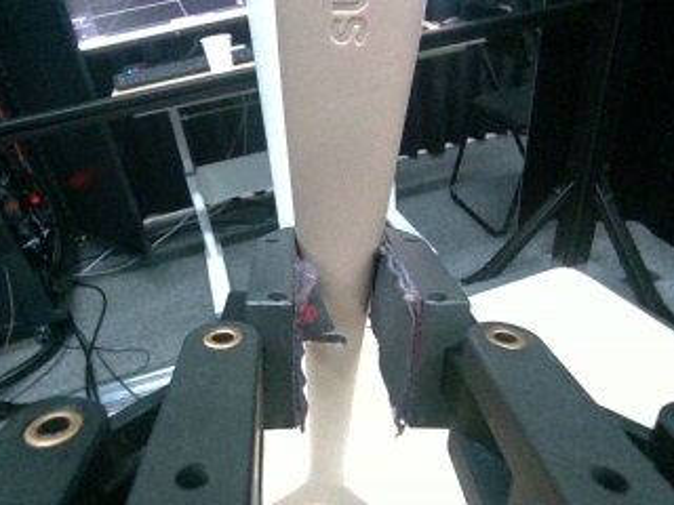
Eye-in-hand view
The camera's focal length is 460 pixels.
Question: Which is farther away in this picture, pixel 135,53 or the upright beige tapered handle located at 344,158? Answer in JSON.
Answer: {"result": "pixel 135,53"}

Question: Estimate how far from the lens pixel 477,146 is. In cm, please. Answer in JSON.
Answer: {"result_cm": 237.6}

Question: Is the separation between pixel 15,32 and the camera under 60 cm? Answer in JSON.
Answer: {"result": false}

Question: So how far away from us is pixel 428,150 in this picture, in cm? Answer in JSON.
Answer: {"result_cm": 227.9}

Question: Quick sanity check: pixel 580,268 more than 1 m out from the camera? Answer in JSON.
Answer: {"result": true}

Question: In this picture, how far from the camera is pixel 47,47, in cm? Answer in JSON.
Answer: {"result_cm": 130.9}

